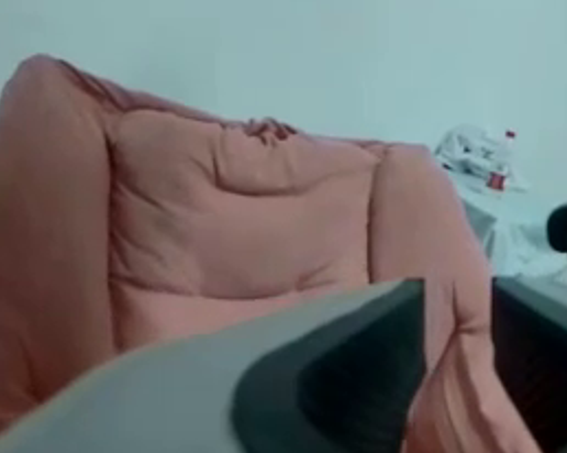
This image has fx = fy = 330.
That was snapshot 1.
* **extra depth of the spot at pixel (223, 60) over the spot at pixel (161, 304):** 53.1 cm
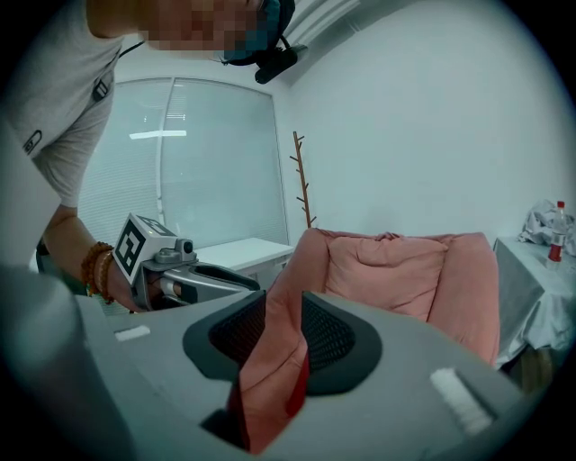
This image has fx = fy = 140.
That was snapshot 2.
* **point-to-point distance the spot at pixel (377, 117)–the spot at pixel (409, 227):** 81.1 cm
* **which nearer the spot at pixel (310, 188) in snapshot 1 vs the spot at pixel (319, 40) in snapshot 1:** the spot at pixel (310, 188) in snapshot 1
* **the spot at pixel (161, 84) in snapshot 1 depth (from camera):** 96.9 cm
